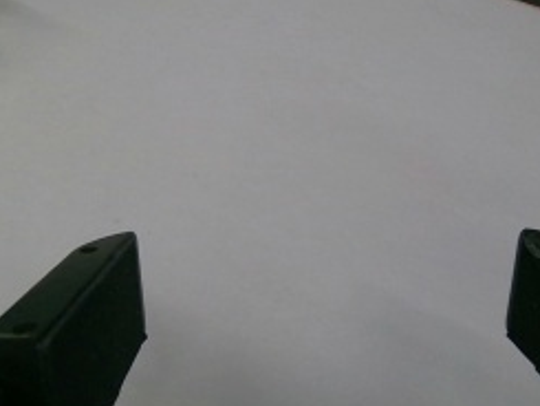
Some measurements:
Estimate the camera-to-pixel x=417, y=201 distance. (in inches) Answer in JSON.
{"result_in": 7.4}
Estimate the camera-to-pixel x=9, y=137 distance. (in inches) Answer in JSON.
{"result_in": 7.1}
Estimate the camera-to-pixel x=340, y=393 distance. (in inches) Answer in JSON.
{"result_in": 5.0}
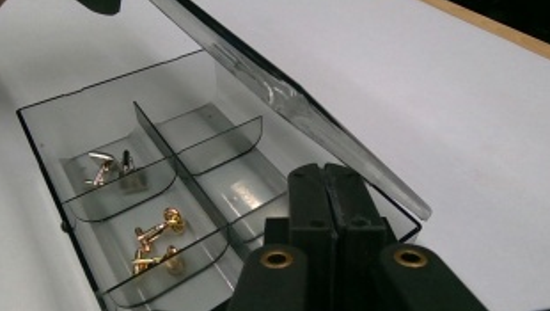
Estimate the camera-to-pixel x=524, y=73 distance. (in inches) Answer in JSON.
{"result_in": 12.9}
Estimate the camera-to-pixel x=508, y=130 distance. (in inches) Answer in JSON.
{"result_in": 10.8}
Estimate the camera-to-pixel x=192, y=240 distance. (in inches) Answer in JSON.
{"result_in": 8.1}
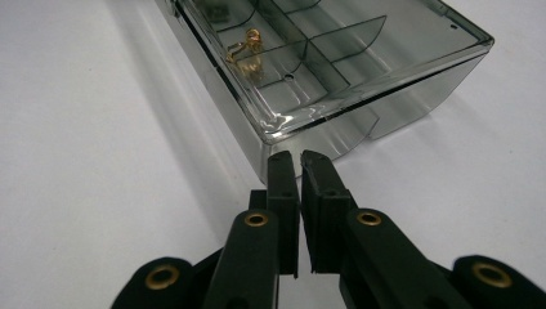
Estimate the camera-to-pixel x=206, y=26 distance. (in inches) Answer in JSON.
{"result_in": 4.8}
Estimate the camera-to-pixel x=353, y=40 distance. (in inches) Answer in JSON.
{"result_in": 6.8}
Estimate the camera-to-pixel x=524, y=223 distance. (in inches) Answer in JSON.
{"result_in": 5.4}
